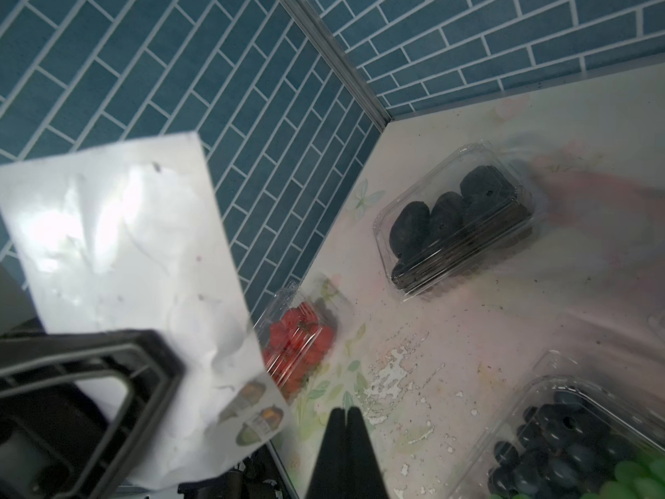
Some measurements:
Determine whether point (x=506, y=392) or point (x=341, y=79) is closer to the camera.
[a] point (x=506, y=392)
[b] point (x=341, y=79)
Answer:
[a]
camera-to-point (x=461, y=238) minus camera-to-point (x=163, y=225)?
[a] 20 cm
[b] 28 cm
Answer:
[b]
Going by depth from the camera, is point (x=135, y=82) the nearer one relative to point (x=514, y=253)?
[a] Yes
[b] No
Answer:
[b]
How far away does point (x=564, y=435) sit from the point where this was shot?
[a] 215 cm
[b] 99 cm
[c] 45 cm
[d] 21 cm
Answer:
[d]
what's the real distance point (x=135, y=82) to point (x=341, y=79)
[a] 44 cm
[b] 77 cm
Answer:
[a]
